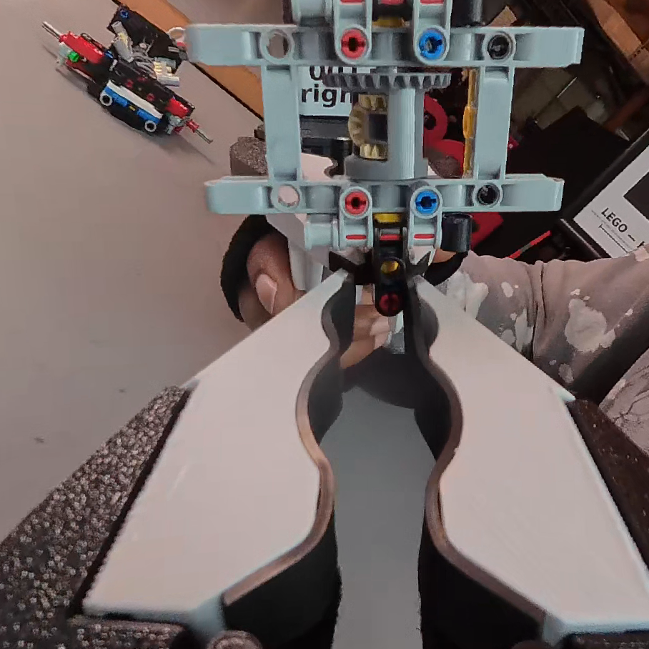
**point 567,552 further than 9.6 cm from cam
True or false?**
false

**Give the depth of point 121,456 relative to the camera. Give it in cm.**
8.6 cm

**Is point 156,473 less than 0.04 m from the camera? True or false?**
false

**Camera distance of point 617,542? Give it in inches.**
2.6 in

